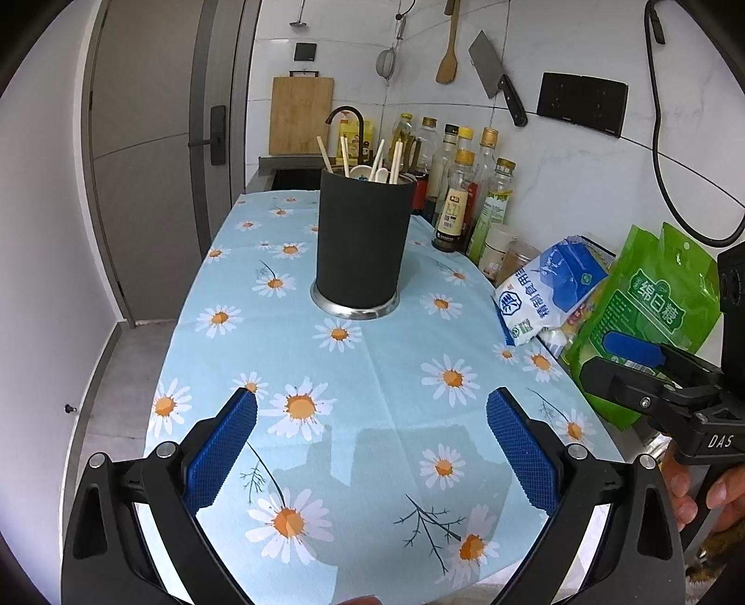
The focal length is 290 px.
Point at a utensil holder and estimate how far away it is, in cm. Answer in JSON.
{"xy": [364, 242], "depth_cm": 29.6}
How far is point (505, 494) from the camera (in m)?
0.187
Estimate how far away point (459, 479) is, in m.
0.200
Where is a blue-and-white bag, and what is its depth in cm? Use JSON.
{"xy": [550, 289], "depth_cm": 34.1}
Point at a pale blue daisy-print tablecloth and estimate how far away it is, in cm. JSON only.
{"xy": [373, 373], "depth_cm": 28.3}
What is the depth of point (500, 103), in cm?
42.7
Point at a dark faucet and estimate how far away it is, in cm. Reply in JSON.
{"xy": [361, 133], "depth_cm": 98.4}
